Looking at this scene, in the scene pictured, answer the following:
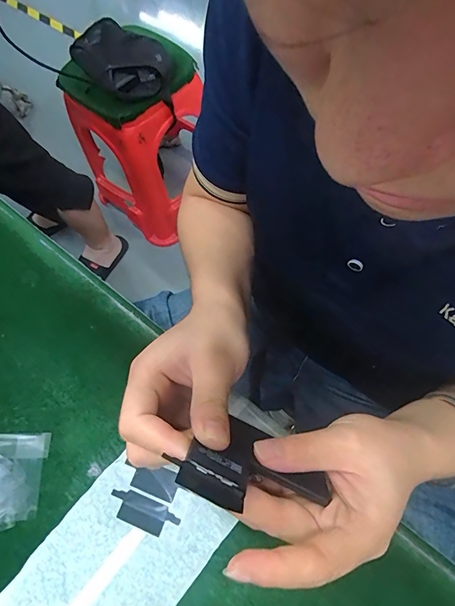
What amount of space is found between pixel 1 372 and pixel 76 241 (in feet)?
3.357

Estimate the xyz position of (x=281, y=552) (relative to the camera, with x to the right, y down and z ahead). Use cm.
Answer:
(2.3, 10.4, 15.9)

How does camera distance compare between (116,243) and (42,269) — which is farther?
(116,243)

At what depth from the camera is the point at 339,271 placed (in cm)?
30.5

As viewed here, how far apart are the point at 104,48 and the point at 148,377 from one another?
925 mm

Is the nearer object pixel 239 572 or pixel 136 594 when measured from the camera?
pixel 239 572

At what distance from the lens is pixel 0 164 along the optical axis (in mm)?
710

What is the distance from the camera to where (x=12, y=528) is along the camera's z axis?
0.262m

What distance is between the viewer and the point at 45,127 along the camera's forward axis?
1.490m

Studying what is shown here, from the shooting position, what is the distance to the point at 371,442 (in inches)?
7.94

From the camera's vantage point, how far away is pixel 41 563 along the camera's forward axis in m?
0.252

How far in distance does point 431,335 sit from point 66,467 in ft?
0.919

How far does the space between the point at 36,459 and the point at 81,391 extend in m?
0.055

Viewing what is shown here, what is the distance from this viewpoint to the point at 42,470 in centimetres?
27.7

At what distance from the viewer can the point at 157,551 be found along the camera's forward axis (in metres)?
0.251

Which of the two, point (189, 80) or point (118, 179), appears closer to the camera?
point (189, 80)

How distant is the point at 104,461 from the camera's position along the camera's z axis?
0.276 m

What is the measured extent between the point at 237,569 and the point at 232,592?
0.392ft

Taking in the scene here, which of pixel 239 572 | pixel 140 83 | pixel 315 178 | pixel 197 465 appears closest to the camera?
pixel 239 572

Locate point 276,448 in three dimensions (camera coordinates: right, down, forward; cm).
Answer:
(2.6, 7.6, 20.0)

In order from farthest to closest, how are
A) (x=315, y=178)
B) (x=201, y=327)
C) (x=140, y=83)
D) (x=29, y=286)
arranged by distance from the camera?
(x=140, y=83)
(x=29, y=286)
(x=315, y=178)
(x=201, y=327)

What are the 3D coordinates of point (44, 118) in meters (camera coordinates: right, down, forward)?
(-0.703, -0.707, 1.472)

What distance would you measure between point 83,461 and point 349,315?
9.35 inches
